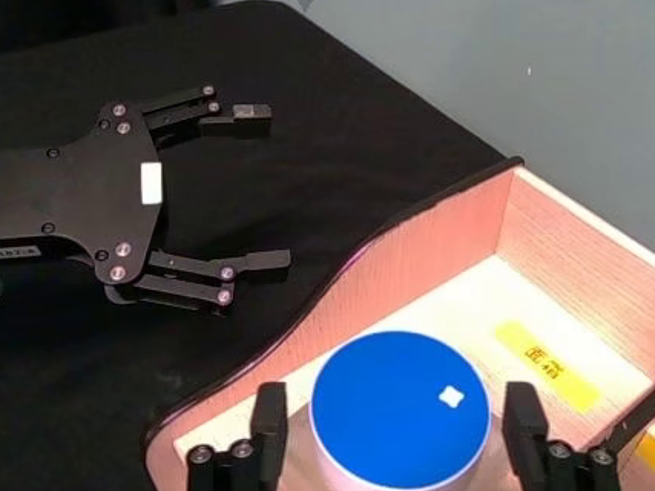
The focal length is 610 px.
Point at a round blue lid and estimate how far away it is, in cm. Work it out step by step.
Location: (398, 401)
Edges: (312, 410), (488, 410)
Apparent size = 488 − 312 = 176 px
Physical size ≈ 4.5 cm
Depth = focal length × physical size / apparent size = 610 × 4.5 / 176 = 15.6 cm
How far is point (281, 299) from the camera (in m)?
0.393
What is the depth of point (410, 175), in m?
0.494
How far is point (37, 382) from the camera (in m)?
0.339
